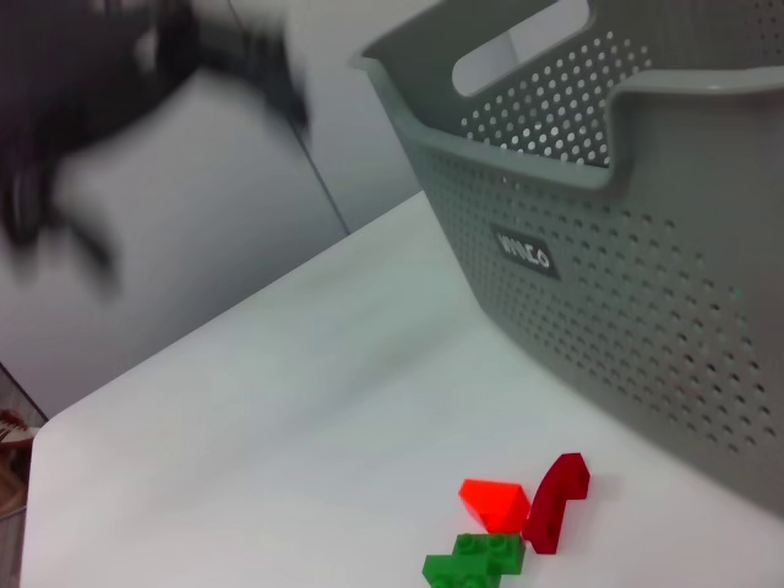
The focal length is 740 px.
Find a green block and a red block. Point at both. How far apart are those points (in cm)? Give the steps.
Green block: pixel (505, 550), depth ≈ 33.6 cm
Red block: pixel (499, 505), depth ≈ 35.5 cm
Offset in the image plane ≈ 1.5 cm
Depth offset = 35.5 − 33.6 = 1.9 cm
Total distance = √(offset in the image plane² + depth offset²) = √(1.5² + 1.9²) = 2.4 cm
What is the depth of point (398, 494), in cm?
41.3
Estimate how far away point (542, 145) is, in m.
0.535
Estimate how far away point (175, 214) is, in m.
0.787
